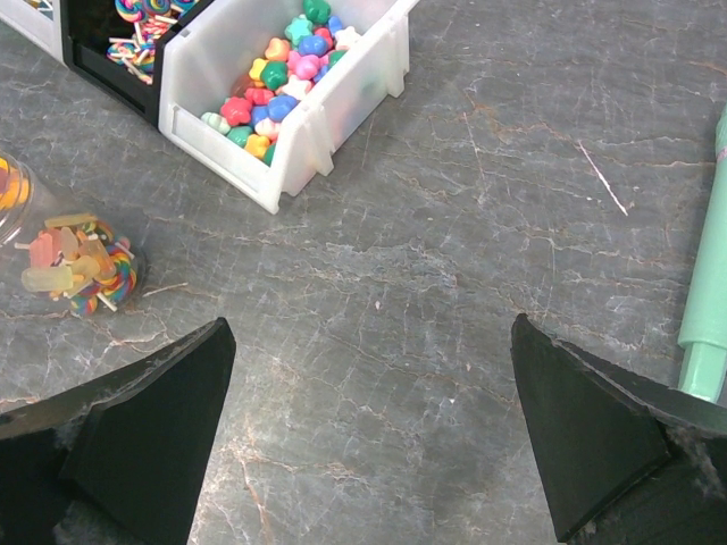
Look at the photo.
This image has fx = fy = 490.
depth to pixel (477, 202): 35.6 centimeters.
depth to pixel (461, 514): 28.5 centimeters.
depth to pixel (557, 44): 39.9 centimeters.
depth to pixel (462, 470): 29.4 centimeters.
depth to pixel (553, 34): 40.3 centimeters.
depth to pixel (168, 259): 36.9 centimeters.
